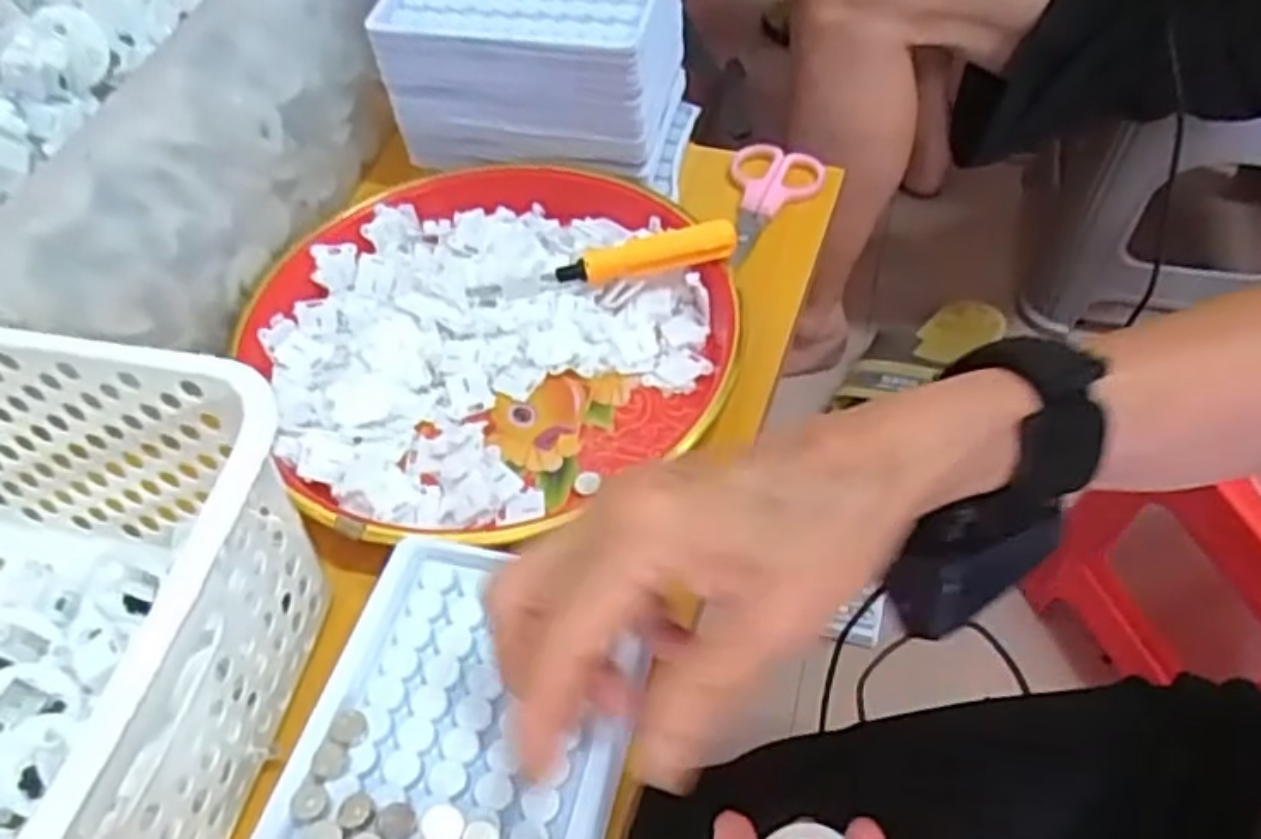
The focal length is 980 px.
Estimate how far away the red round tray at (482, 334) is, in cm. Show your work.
Opposite edges: (231, 347), (740, 347)
Physical size ≈ 23.3 cm
Size in the image = 740 − 231 = 509 px
Distance from the camera = focal length × physical size ÷ size in the image = 980 × 23.3 ÷ 509 = 44.9 cm
